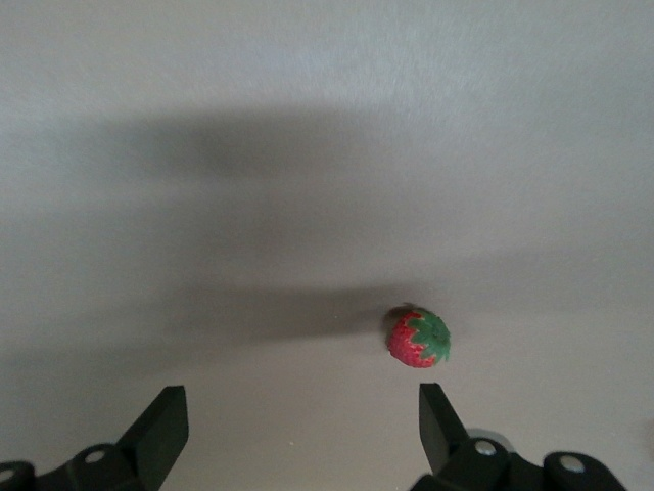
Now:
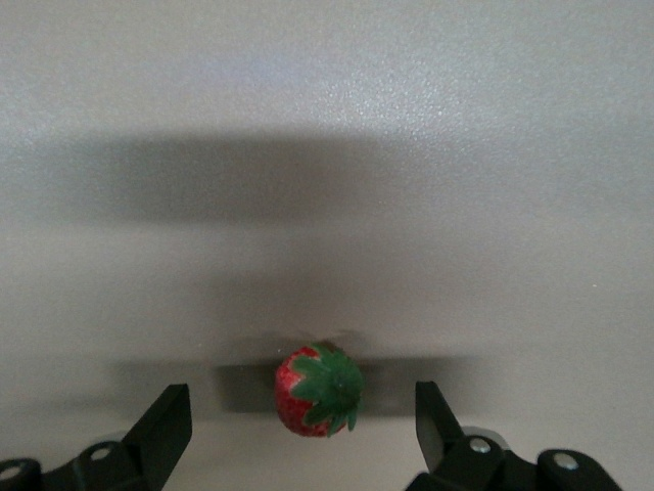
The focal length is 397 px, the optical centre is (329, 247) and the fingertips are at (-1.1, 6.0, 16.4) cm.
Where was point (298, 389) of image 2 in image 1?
[414, 339]
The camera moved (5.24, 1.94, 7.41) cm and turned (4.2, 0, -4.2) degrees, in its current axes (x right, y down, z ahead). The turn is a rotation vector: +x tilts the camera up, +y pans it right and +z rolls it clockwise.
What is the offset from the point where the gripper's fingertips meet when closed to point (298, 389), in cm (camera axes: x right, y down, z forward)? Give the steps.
Match in image 1: (414, 339)
Lens distortion: small
With the camera's turn undone = (414, 339) rotated by (-4.2, 0, 4.2) degrees = (408, 376)
Disparity in x = 408 − 298 = 110 px
Pixels from centre = 408 − 329 = 79 px
Depth = (focal length × move right − pixels from centre × move ahead) / disparity = (397 × 5.24 − 79 × 7.41) / 110 = (2080.28 − 585.39) / 110 = 1494.89 / 110 = 13.6 cm
Right of the camera = (x − centre x) × depth / focal length = (298 − 329) × 13.6 / 397 = -1.1 cm
Down from the camera = (y − centre y) × depth / focal length = (389 − 247) × 13.6 / 397 = 4.9 cm
Offset = (right, down, depth) − fingertips = (-1.1, 4.9, 13.6) − (-1.1, 6.0, 16.4) = (0.0, -1.1, -2.8) cm
Between the fingers? maybe
